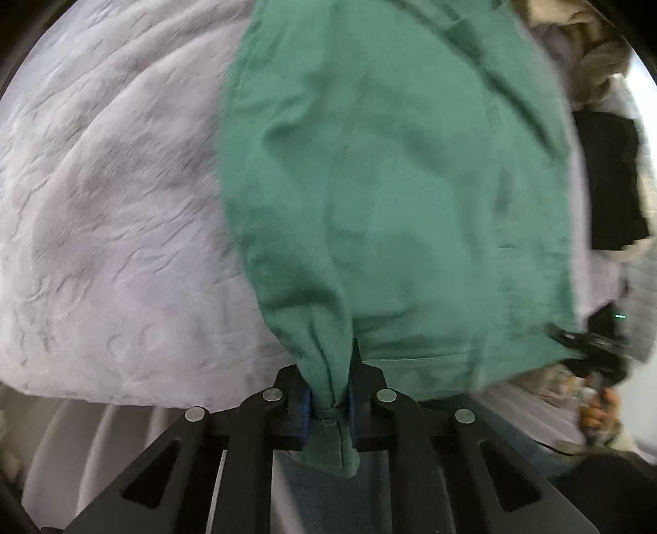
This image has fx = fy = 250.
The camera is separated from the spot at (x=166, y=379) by 115 mm.
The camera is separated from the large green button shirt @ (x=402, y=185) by 117 mm.
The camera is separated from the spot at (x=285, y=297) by 96 mm.
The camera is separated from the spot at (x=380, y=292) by 121 mm.
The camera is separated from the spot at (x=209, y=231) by 112 mm.
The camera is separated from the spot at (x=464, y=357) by 148 mm.
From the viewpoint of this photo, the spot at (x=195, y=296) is 113 mm away.
